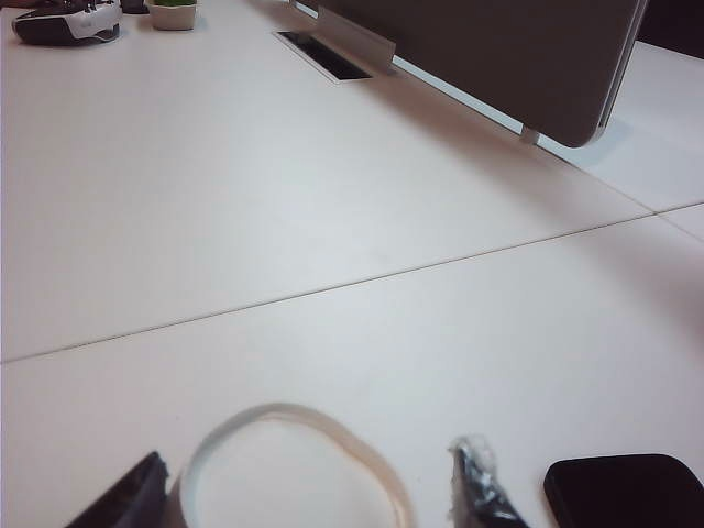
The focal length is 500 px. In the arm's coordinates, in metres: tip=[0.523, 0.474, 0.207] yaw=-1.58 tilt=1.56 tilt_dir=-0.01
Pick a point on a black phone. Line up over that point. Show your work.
Black phone: pixel (627, 490)
Spot straight below the gripper: below the picture
Offset right in the picture ≈ 0.155 m
Offset up in the picture ≈ 0.094 m
Picture right, in the arm's axes = (cos(yaw), sin(yaw)) = (cos(-1.58), sin(-1.58)) = (-0.009, -1.000)
Picture up, in the arm's axes = (-sin(yaw), cos(yaw)) = (1.000, -0.009)
Move = offset right × picture right + offset up × picture up = 0.155 × (-0.009, -1.000) + 0.094 × (1.000, -0.009) = (0.093, -0.156) m
Goal = tip + move = (0.523, 0.474) + (0.093, -0.156) = (0.616, 0.318) m
Distance to move = √(0.093² + (-0.156)²) = 0.182 m
Lined up before moving (within 0.02 m)? 0.182 ≥ 0.02, so no
